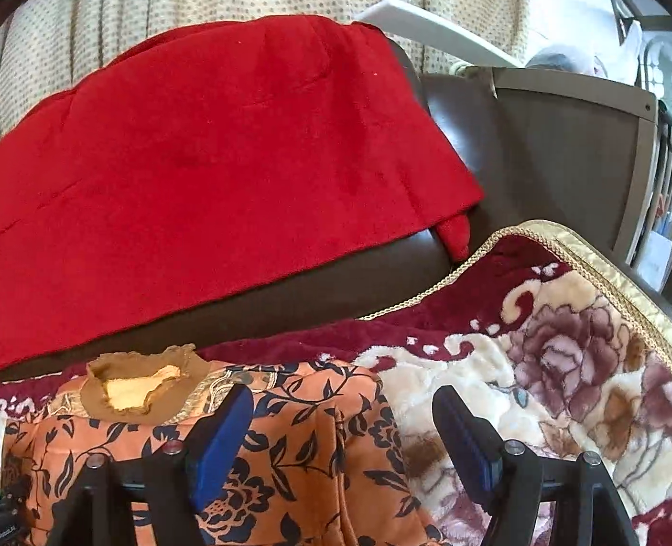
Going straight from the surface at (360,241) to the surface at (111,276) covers 35.2 cm.
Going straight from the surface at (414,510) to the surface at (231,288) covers 30.9 cm.
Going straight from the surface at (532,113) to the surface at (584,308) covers 55.3 cm.
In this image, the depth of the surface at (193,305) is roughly 33.8 cm.
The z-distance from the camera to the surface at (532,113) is 51.8 cm.
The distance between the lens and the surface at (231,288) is 34.8 cm.
